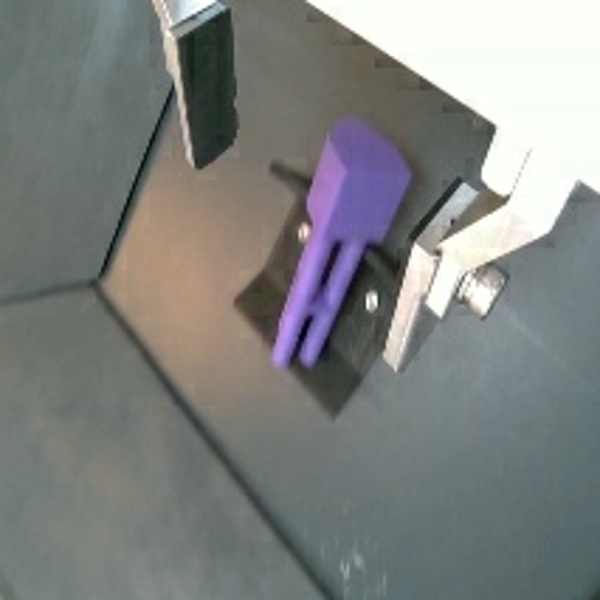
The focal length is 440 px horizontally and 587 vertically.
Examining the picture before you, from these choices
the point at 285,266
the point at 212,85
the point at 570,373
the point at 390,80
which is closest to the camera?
the point at 212,85

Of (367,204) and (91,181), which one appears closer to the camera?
(367,204)

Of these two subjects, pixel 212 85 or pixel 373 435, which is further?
pixel 373 435

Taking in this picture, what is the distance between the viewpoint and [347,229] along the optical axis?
287 millimetres

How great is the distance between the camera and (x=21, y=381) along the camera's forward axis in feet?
1.496

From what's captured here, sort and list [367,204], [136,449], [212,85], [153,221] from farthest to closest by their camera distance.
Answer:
1. [153,221]
2. [136,449]
3. [367,204]
4. [212,85]

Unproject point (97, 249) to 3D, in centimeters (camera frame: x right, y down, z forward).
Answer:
(-23.2, -4.4, 49.2)

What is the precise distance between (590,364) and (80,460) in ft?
1.483

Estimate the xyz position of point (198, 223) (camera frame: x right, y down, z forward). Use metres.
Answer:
(-0.105, -0.059, 0.451)

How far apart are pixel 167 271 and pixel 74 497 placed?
0.636 ft

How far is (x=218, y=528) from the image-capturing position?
417 millimetres

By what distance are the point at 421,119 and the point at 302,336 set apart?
6.58 inches

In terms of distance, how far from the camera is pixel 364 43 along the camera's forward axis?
376mm

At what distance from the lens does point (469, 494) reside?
1.181ft

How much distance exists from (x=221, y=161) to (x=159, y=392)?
0.195 m

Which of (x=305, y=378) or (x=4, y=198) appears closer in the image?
(x=305, y=378)

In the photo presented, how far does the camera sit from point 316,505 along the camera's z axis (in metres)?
0.414

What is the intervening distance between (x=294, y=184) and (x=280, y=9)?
14.7 centimetres

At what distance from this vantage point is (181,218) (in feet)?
1.508

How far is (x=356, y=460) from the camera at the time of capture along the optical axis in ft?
1.301

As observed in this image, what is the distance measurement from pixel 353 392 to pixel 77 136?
340mm

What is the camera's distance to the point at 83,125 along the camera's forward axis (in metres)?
0.442

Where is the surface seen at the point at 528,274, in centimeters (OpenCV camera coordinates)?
(17.0, -1.4, 33.7)
